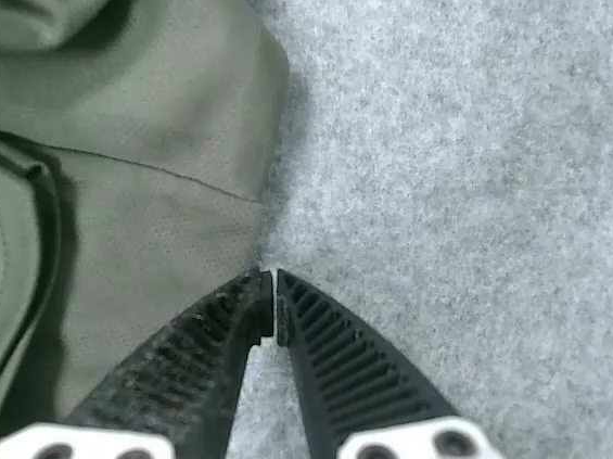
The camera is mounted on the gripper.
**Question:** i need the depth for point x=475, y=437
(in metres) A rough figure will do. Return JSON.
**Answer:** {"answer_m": 0.08}

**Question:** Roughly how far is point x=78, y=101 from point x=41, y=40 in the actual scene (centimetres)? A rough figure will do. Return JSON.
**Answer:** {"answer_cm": 2}

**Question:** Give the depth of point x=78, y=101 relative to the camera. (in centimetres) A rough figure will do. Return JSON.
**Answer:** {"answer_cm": 15}

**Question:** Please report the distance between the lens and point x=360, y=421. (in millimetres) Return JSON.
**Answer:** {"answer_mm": 86}

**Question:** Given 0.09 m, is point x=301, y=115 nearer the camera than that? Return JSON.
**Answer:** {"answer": false}

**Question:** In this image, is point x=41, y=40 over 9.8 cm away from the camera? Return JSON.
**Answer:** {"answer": true}

